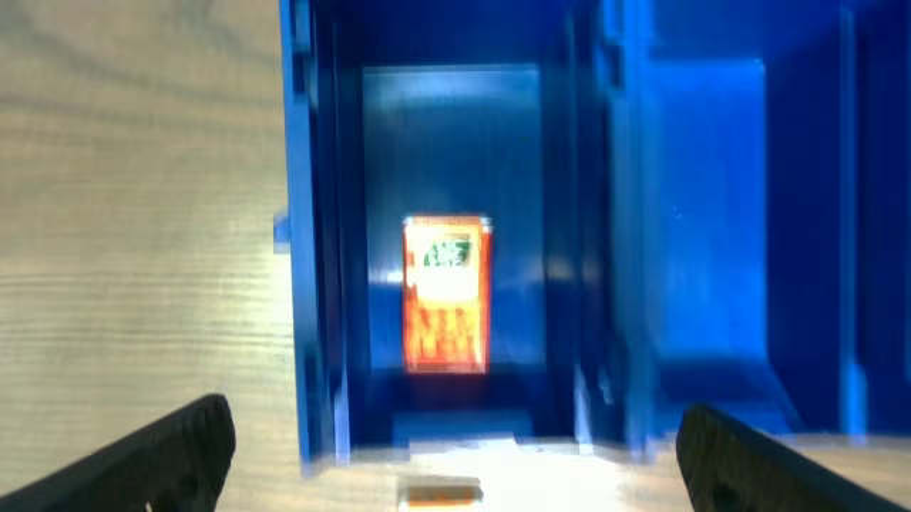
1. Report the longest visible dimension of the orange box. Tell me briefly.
From one end to the other, the orange box is roughly 5.9 cm.
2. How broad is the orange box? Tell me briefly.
In reality, the orange box is 3.1 cm wide.
